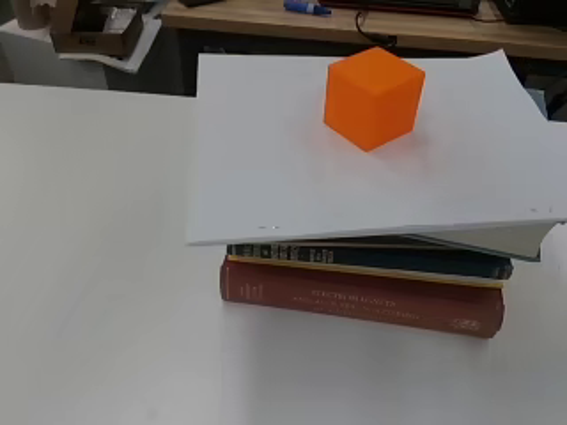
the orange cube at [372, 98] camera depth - 36.8 centimeters.
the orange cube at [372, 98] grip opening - 6.8 centimeters.
